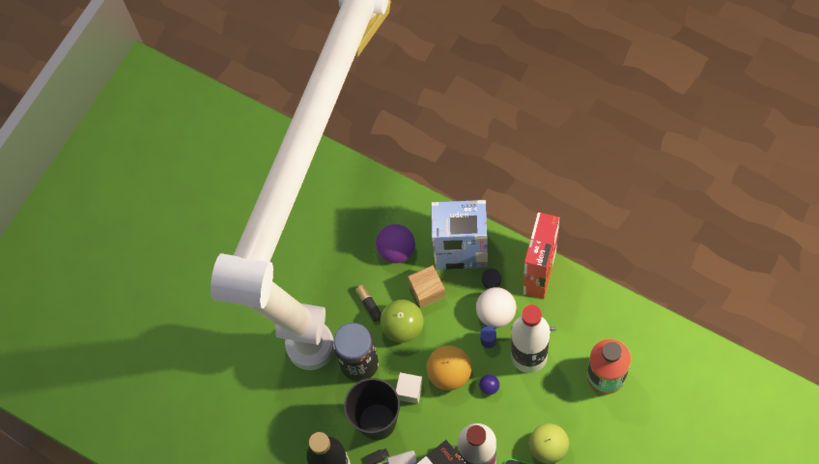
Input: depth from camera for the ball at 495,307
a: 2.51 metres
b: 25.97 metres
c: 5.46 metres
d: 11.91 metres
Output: a
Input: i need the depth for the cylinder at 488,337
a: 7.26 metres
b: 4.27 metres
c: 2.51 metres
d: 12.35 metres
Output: c
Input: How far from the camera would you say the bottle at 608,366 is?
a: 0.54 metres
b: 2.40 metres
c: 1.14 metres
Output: b
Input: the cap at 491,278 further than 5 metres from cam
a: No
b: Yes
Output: a
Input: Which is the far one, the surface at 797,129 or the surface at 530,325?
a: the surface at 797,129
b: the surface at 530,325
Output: a
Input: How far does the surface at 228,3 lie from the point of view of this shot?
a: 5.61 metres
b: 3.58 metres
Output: b
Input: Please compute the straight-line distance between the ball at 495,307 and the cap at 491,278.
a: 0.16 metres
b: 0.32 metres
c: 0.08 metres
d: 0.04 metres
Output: c
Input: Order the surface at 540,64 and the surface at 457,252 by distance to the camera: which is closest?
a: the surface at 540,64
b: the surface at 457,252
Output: b
